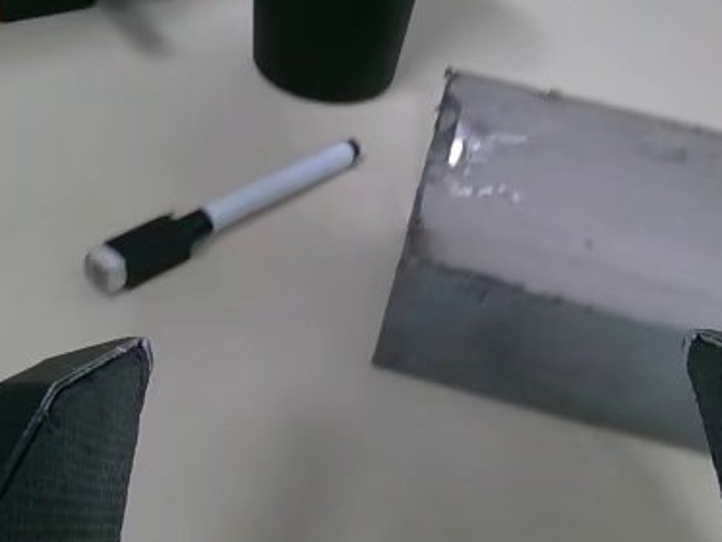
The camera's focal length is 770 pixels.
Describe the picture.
Between two dark gripper fingers, a pale surface holds a white and black marker, a worn grey block and the lower part of a black, cup-like object.
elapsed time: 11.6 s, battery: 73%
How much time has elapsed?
11.6 s
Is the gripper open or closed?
The gripper is open.
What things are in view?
A marker, a grey block, a black round object and gripper fingers
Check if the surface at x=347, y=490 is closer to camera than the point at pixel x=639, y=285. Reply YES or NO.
YES
